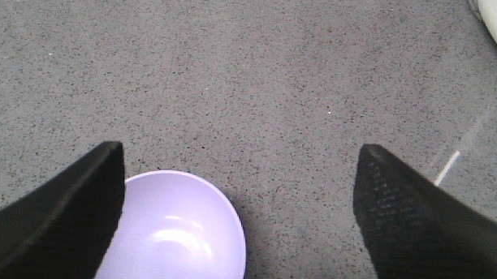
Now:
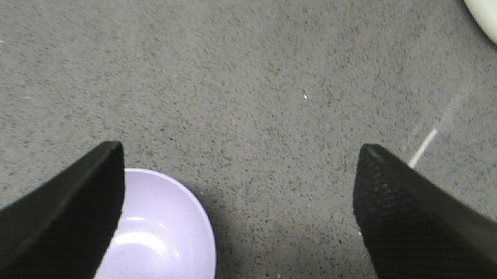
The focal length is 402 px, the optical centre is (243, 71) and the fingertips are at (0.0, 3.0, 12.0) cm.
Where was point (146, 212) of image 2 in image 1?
[181, 211]
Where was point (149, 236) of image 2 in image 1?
[183, 234]
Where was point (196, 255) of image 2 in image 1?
[227, 254]
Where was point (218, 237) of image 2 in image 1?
[247, 239]
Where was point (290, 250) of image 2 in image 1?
[313, 255]
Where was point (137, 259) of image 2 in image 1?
[172, 255]
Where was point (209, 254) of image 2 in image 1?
[240, 253]
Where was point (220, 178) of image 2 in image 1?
[248, 185]
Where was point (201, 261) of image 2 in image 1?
[232, 260]
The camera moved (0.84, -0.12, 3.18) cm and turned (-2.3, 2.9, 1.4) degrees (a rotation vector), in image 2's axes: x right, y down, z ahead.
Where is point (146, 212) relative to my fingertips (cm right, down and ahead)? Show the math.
Match in image 1: (181, 211)
Lens distortion: small
Without the rotation = (181, 211) rotated by (2.3, -2.9, -1.4) degrees = (164, 196)
Shift in x = 164 - 146 = 18 px
Pixels from centre = 164 - 243 = -79 px
Depth = (focal length * move right - pixels from centre * move ahead) / shift = (402 * 0.84 - (-79) * 3.18) / 18 = (337.68 - (-251.22)) / 18 = 588.9 / 18 = 32.7 cm
Right of the camera = (x - centre x) * depth / focal length = (146 - 243) * 32.7 / 402 = -7.9 cm
Down from the camera = (y - centre y) * depth / focal length = (212 - 71) * 32.7 / 402 = 11.5 cm
From the fingertips = (right, down, depth) - fingertips = (-7.9, 11.5, 32.7) - (0.0, 3.0, 12.0) = (-7.9, 8.5, 20.7) cm
Between the fingers? no
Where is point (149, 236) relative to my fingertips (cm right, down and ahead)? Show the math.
Match in image 1: (183, 234)
Lens distortion: small
Without the rotation = (183, 234) rotated by (2.3, -2.9, -1.4) degrees = (167, 218)
Shift in x = 167 - 149 = 18 px
Pixels from centre = 167 - 243 = -76 px
Depth = (focal length * move right - pixels from centre * move ahead) / shift = (402 * 0.84 - (-76) * 3.18) / 18 = (337.68 - (-241.68)) / 18 = 579.36 / 18 = 32.2 cm
Right of the camera = (x - centre x) * depth / focal length = (149 - 243) * 32.2 / 402 = -7.5 cm
Down from the camera = (y - centre y) * depth / focal length = (236 - 71) * 32.2 / 402 = 13.2 cm
From the fingertips = (right, down, depth) - fingertips = (-7.5, 13.2, 32.2) - (0.0, 3.0, 12.0) = (-7.5, 10.2, 20.2) cm
Between the fingers? no
